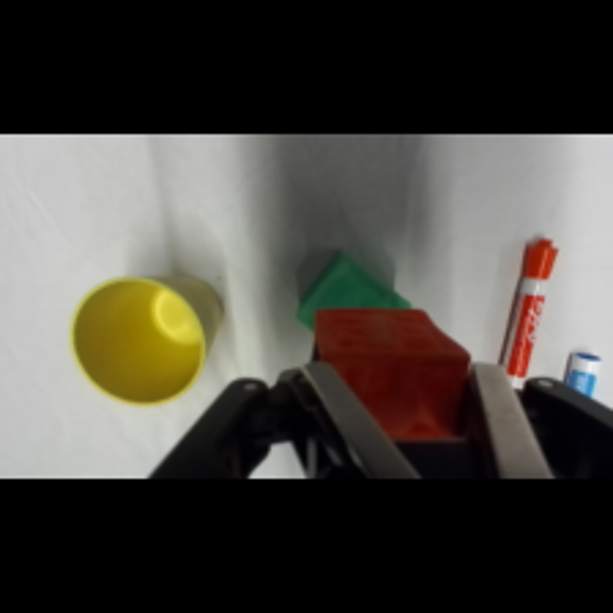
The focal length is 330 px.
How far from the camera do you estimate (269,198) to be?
255 millimetres

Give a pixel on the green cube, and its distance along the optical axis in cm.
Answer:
(343, 291), 21.8 cm

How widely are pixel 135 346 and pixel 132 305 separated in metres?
0.03

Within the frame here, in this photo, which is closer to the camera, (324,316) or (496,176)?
(324,316)

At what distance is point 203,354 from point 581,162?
30.4cm

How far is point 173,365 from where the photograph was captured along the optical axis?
247mm

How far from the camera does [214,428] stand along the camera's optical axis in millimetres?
90

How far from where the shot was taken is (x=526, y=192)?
0.25m

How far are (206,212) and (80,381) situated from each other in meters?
0.18

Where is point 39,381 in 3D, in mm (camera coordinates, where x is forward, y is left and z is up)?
(288, 234, -62)

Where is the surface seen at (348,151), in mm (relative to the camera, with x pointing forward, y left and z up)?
(248, -31, 119)

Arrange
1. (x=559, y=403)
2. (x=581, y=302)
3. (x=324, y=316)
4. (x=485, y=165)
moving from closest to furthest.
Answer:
(x=559, y=403)
(x=324, y=316)
(x=485, y=165)
(x=581, y=302)

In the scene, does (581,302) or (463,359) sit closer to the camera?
(463,359)

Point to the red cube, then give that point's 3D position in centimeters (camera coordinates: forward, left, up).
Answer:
(395,370), at (11.6, -3.1, -2.1)

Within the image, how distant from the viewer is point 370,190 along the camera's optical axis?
25.3cm

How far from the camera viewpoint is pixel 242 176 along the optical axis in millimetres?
252

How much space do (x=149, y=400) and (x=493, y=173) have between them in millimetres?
291

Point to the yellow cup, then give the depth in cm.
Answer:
(138,340), 24.9 cm

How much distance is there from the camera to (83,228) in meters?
0.26

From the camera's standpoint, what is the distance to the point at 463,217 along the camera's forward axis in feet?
0.84
